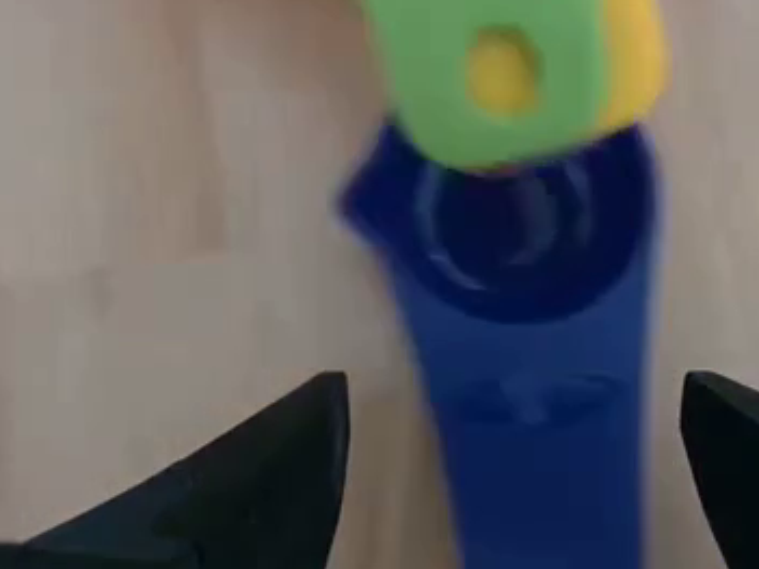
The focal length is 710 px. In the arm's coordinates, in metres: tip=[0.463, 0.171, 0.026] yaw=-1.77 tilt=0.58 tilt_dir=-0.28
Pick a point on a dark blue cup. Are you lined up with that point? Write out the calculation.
Dark blue cup: pixel (517, 351)
Where the gripper would land: (512, 402)
Error right in the image ≈ 0.001 m
Error up in the image ≈ 0.009 m
Image right, in the arm's axes = (cos(yaw), sin(yaw)) = (cos(-1.77), sin(-1.77)) = (-0.198, -0.980)
Image up, in the arm's axes = (-sin(yaw), cos(yaw)) = (0.980, -0.198)
Move = error right × image right + error up × image up = 0.001 × (-0.198, -0.980) + 0.009 × (0.980, -0.198) = (0.009, -0.003) m
Target = tip + move = (0.463, 0.171) + (0.009, -0.003) = (0.472, 0.168) m
Distance to move = √(0.009² + (-0.003)²) = 0.009 m
Lined up (within 0.02 m)? 0.009 < 0.02, so yes
